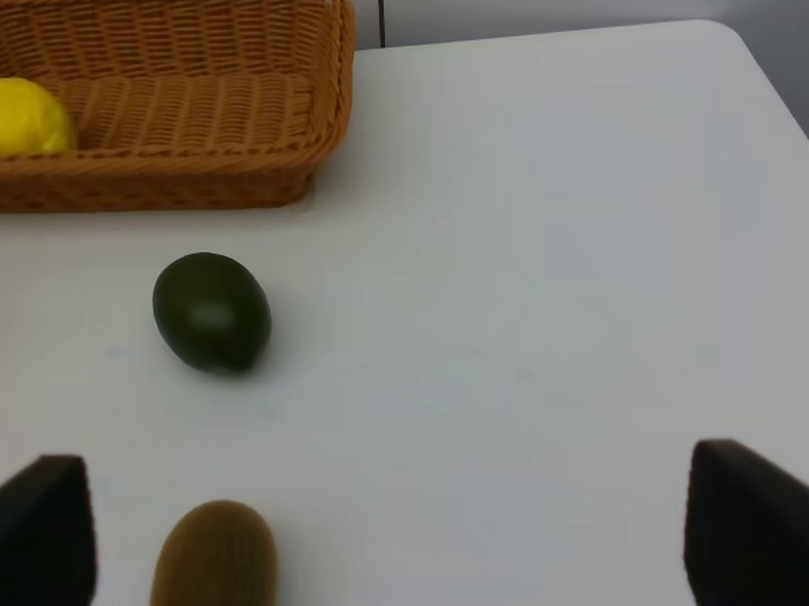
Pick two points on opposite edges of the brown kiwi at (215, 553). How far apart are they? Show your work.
Real span: about 4.9 cm
Opposite edges: (161, 553), (276, 553)
Span in pixels = 276 - 161 = 115 px
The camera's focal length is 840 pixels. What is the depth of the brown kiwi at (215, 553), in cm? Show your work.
Depth = focal length * real span / span in pixels = 840 * 4.9 / 115 = 35.8 cm
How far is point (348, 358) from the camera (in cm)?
46.9
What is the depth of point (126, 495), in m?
0.418
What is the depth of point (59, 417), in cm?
45.2
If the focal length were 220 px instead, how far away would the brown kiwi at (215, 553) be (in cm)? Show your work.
Depth = focal length * real span / span in pixels = 220 * 4.9 / 115 = 9.4 cm
